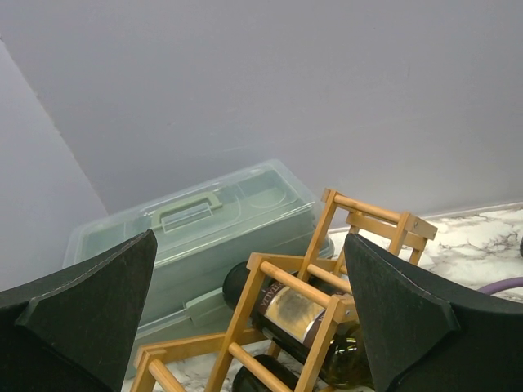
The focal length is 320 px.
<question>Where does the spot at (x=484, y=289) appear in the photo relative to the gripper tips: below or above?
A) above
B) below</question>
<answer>B</answer>
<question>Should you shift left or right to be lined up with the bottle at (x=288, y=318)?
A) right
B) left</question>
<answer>A</answer>
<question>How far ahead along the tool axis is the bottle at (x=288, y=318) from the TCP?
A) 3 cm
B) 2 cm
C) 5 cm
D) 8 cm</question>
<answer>C</answer>
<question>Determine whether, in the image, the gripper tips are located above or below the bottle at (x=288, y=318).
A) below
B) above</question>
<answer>B</answer>
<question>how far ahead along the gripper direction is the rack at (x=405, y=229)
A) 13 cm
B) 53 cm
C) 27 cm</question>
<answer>A</answer>
